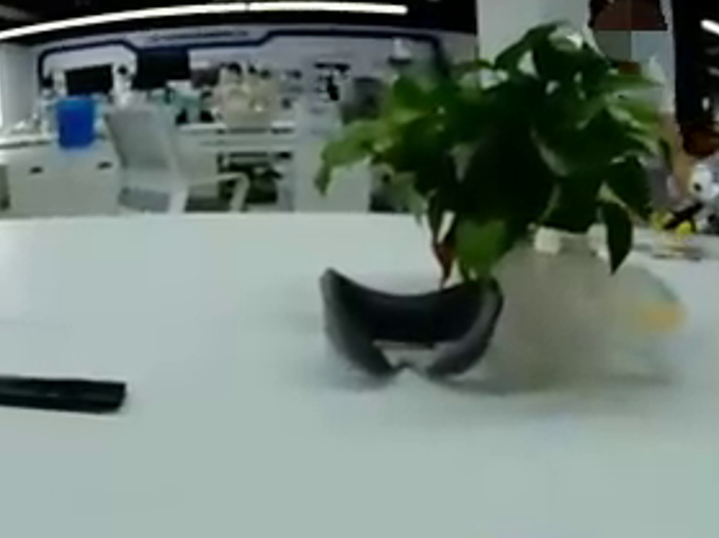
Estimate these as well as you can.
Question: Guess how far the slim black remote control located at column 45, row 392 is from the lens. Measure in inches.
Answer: 15.6 inches

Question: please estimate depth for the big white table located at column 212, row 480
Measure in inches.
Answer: 13.5 inches

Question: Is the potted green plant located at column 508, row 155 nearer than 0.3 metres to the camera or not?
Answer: no

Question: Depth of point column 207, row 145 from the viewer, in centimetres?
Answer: 296.6 centimetres

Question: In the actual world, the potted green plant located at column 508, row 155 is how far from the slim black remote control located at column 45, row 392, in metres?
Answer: 0.452 metres

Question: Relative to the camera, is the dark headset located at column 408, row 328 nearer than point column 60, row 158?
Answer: yes

